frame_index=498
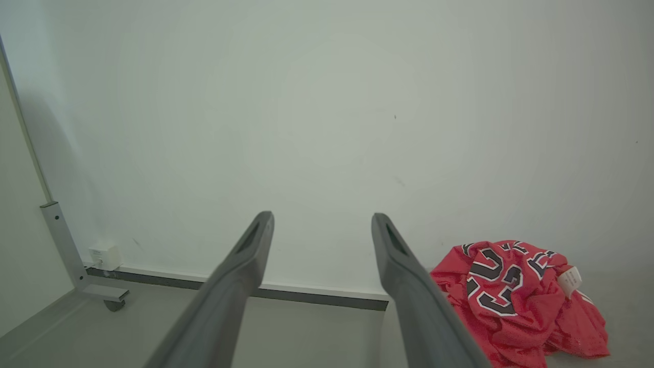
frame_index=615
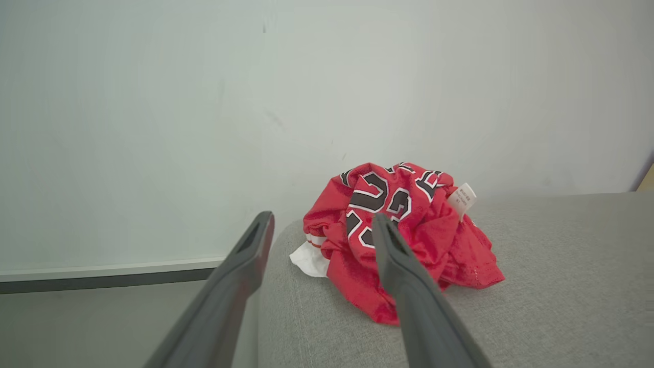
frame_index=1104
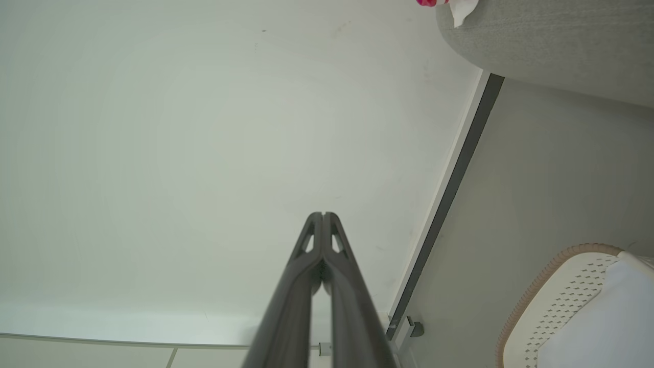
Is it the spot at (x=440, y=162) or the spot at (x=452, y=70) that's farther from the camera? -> The spot at (x=440, y=162).
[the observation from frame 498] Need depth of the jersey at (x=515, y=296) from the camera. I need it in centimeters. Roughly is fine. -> 29 centimetres.
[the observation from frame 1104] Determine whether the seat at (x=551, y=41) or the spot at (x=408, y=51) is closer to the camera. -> The seat at (x=551, y=41).
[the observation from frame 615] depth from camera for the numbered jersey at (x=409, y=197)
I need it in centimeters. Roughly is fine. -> 23 centimetres.
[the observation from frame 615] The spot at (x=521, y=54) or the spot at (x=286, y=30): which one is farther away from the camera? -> The spot at (x=521, y=54).
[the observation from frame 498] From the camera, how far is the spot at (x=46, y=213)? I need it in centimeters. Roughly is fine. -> 70 centimetres.
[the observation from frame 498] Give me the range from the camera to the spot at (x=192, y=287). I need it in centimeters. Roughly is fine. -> 91 centimetres.
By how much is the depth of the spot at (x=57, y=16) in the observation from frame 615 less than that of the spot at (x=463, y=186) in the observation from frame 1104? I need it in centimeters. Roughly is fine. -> 39 centimetres.
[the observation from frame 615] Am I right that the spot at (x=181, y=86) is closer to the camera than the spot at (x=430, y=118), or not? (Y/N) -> Y.
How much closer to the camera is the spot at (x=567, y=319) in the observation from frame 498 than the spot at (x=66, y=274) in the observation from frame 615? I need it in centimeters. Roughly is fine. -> 32 centimetres.
